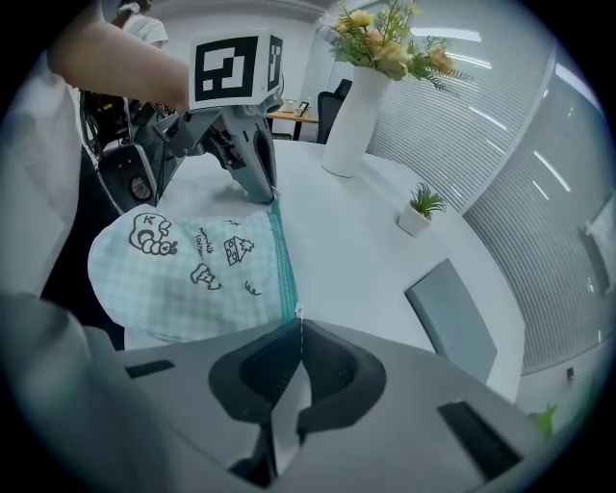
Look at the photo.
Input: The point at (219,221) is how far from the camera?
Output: Around 124 millimetres.
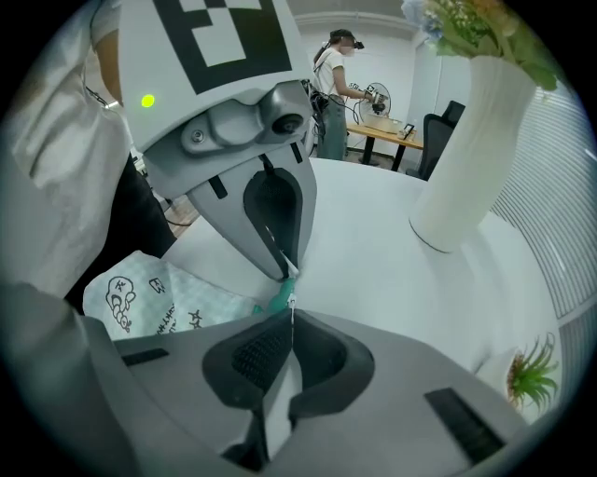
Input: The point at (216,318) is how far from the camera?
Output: Around 91 millimetres.
